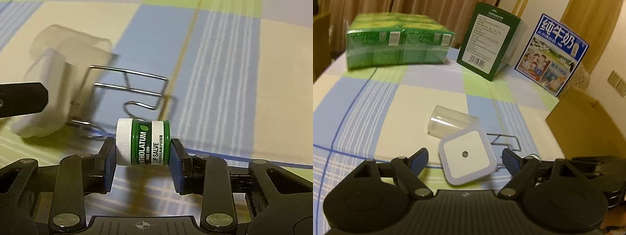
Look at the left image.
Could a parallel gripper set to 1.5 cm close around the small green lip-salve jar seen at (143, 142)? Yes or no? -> No.
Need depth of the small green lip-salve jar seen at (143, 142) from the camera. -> 13.6 cm.
